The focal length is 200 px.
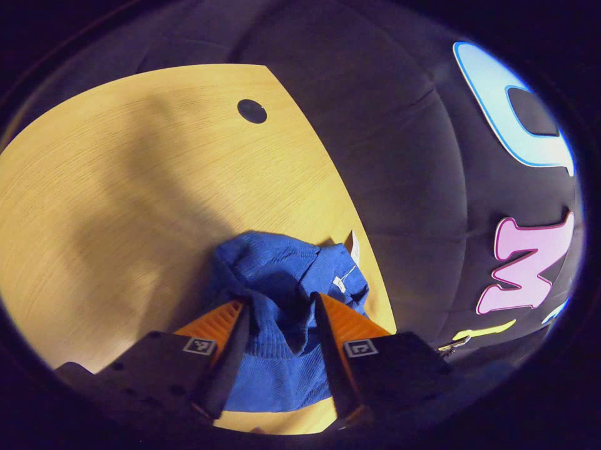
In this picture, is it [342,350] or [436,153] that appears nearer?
[342,350]

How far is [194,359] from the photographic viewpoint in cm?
5.4

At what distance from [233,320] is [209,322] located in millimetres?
15

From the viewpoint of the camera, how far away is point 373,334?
87 mm

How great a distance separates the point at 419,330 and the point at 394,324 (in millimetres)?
114

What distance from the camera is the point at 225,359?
67mm

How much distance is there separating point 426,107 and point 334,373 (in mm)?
374

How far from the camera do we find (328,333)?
9.8cm

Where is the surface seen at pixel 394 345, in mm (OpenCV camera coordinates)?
(44, 61, 68)

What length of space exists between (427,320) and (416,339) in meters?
0.697

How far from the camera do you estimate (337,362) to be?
0.223 feet

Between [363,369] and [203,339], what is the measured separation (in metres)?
0.072

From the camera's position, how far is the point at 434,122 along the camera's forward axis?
0.746 feet

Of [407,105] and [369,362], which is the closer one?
[369,362]

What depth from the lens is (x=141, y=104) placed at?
0.436 feet

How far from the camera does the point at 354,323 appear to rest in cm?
10.0

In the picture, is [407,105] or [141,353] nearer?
[141,353]

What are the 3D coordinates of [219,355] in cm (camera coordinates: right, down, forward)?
(-3.5, 6.7, 6.6)

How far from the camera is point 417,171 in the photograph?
1.011ft

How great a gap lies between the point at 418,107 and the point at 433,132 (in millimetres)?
52

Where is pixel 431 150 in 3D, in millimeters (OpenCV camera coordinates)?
(225, -144, 267)
